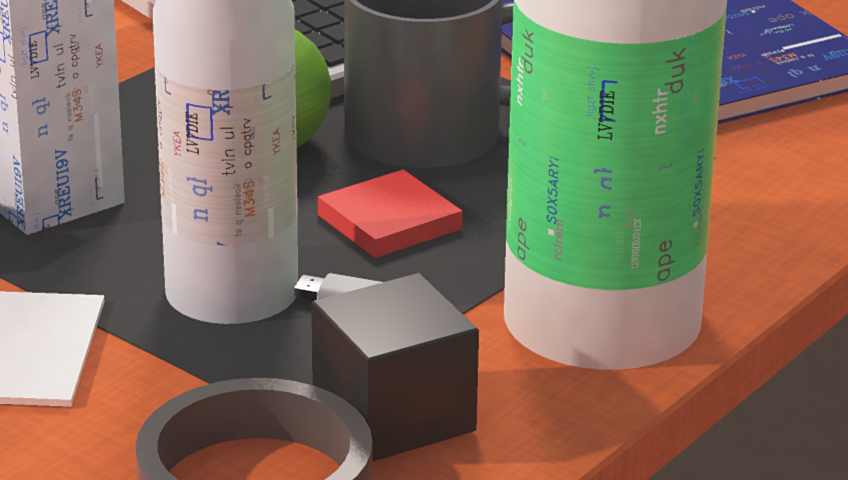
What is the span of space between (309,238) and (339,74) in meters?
0.15

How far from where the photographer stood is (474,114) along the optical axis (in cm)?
123.5

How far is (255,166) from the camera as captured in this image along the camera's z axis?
1075 millimetres

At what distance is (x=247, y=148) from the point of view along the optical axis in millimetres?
1069

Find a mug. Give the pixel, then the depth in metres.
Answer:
(423,79), 1.215 metres

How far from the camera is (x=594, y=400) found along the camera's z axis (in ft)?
3.49

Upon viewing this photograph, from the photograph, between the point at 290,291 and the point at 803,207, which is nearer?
the point at 290,291

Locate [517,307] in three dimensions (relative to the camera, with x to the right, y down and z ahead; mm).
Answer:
(41, 29, 1096)

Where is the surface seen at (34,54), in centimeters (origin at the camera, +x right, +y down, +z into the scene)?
(-17.6, -8.4, 113.6)

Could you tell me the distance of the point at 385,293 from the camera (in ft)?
3.40

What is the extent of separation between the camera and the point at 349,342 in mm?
1005

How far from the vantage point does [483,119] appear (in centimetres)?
124.2

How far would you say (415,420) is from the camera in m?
1.02

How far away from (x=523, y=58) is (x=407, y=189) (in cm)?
17.5

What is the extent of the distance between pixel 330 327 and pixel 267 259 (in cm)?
9.1

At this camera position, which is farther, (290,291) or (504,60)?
(504,60)

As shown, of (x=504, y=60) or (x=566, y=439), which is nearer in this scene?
(x=566, y=439)

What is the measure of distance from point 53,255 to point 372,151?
0.17 metres
